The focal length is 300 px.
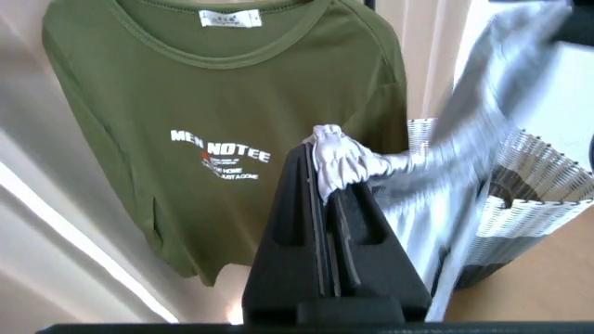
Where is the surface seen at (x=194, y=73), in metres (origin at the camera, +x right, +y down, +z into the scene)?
(-0.113, -0.109, 0.354)

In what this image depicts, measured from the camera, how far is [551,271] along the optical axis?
3.266 ft

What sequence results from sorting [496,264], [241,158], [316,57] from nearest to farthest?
1. [316,57]
2. [241,158]
3. [496,264]

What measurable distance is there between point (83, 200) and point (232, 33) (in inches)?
15.06

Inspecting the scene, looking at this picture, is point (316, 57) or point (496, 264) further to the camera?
point (496, 264)

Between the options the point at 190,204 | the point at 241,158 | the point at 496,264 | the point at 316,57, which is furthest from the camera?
the point at 496,264

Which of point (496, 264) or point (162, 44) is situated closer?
point (162, 44)

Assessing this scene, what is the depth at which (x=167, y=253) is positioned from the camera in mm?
644

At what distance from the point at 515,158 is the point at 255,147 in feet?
2.821

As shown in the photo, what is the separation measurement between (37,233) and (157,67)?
0.336m

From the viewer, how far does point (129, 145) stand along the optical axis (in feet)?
1.476

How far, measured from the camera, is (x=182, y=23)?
317 mm

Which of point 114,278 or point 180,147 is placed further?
point 114,278

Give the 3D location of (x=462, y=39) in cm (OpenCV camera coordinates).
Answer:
(68.4, -50.6, 118.1)

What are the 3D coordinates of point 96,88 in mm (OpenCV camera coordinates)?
(-256, -104, 399)

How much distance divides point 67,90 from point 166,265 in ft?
1.396

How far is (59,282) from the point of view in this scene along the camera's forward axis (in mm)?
554

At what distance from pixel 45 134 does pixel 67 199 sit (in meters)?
0.107

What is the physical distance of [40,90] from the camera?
41.3 cm

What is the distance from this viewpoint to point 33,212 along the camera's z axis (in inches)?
17.54

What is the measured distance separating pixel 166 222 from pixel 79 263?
0.157 m

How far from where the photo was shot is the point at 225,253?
64.7 centimetres

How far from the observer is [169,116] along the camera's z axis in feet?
1.350
